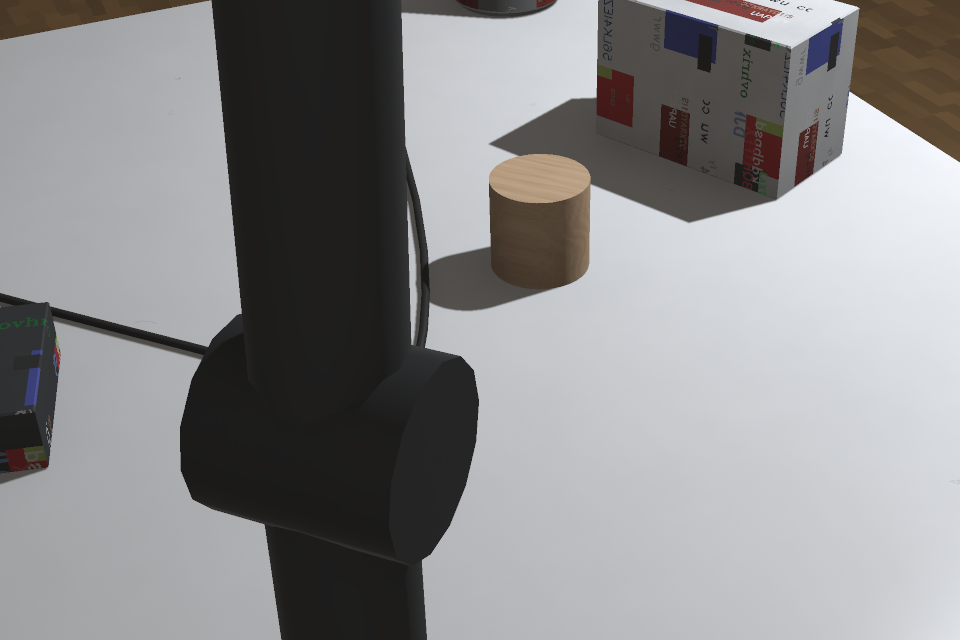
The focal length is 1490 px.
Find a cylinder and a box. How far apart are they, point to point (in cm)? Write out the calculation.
Cylinder: at (539, 220), depth ≈ 67.9 cm
Box: at (728, 84), depth ≈ 75.0 cm
Offset in the image plane ≈ 12.2 cm
Depth offset = 75.0 − 67.9 = 7.1 cm
Total distance = √(offset in the image plane² + depth offset²) = √(12.2² + 7.1²) = 14.1 cm
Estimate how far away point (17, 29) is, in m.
2.647
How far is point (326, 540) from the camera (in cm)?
37.0
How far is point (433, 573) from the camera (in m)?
0.545
